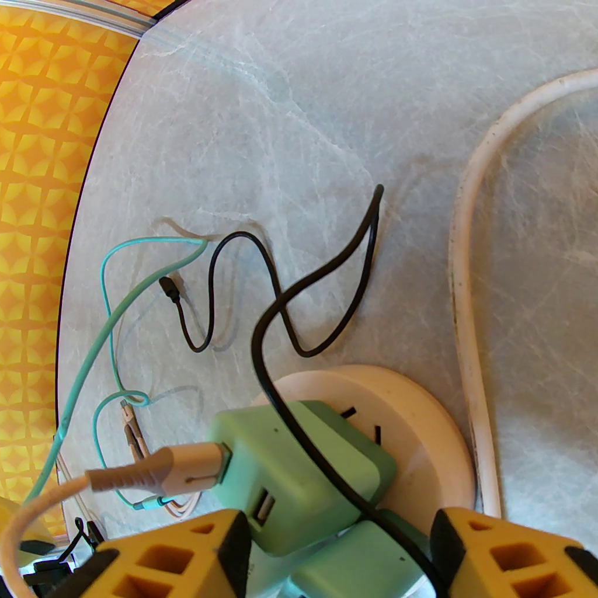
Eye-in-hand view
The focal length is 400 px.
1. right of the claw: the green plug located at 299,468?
No
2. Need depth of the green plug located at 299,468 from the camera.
4.1 in
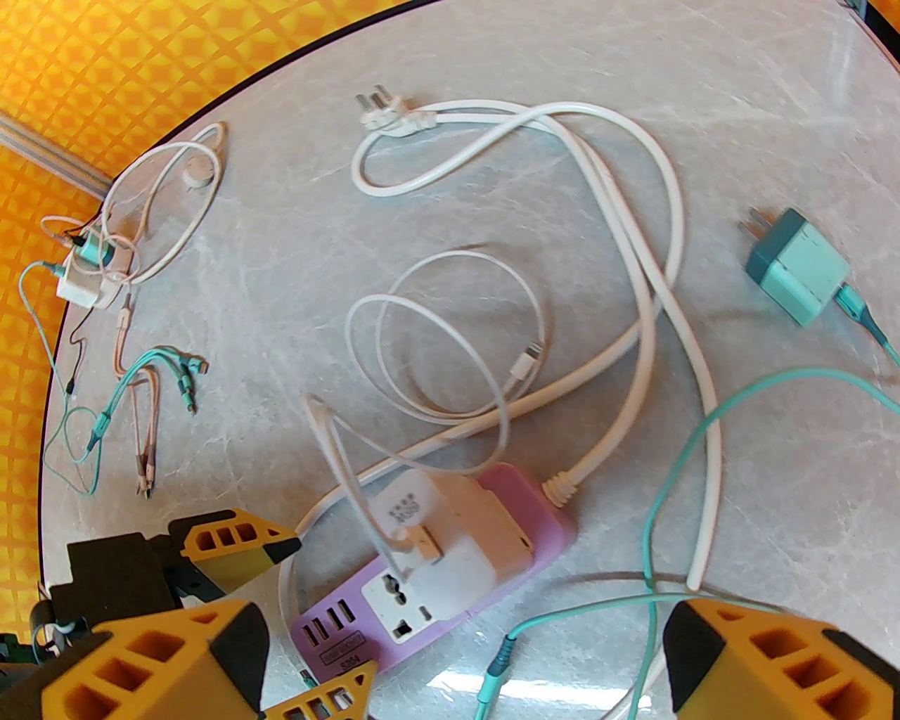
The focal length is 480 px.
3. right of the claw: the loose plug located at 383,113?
No
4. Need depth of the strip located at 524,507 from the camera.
7.5 in
